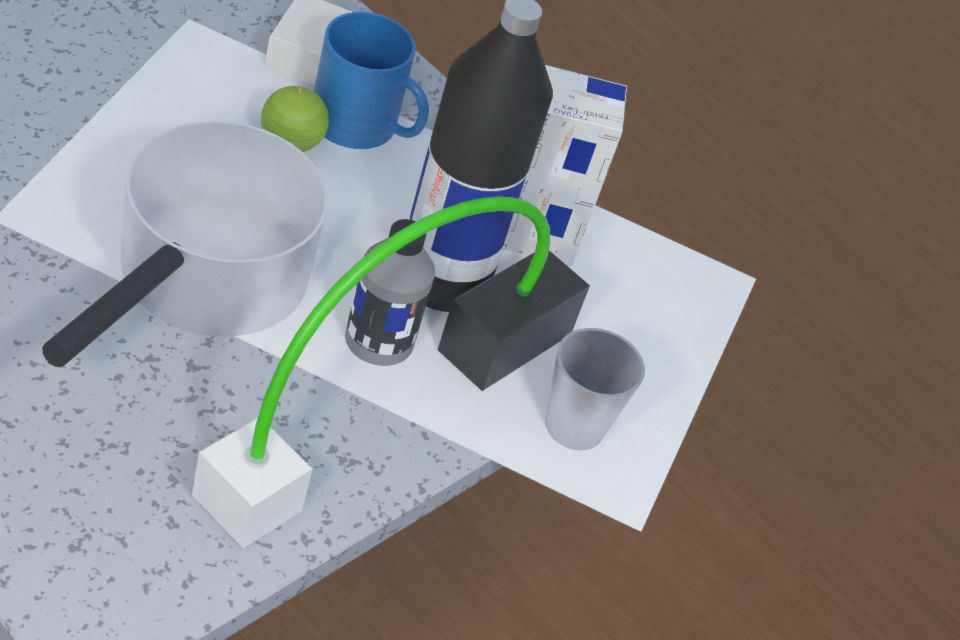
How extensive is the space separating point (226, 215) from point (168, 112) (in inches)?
5.74

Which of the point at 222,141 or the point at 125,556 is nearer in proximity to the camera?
the point at 125,556

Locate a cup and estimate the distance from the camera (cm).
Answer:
(595, 371), 152.9 cm

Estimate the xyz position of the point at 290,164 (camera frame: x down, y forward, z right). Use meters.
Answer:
(-0.137, 1.570, -0.167)

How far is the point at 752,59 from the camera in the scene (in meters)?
3.32

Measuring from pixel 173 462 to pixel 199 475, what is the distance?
0.05 metres

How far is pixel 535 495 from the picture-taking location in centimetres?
251.5

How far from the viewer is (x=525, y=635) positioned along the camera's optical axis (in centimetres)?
235.4

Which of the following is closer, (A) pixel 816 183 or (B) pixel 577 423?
(B) pixel 577 423

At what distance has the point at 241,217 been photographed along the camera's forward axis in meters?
1.61

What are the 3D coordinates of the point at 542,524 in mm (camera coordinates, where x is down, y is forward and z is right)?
(285, 2484, 87)

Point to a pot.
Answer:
(211, 215)

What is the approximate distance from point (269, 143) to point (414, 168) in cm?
19.1

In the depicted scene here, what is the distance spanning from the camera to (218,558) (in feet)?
4.50

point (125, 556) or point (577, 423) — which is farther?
point (577, 423)

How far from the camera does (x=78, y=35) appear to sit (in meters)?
1.74

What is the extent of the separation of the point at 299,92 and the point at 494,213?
25.9cm

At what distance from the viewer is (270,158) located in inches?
62.16

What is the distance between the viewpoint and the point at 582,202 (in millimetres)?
1613
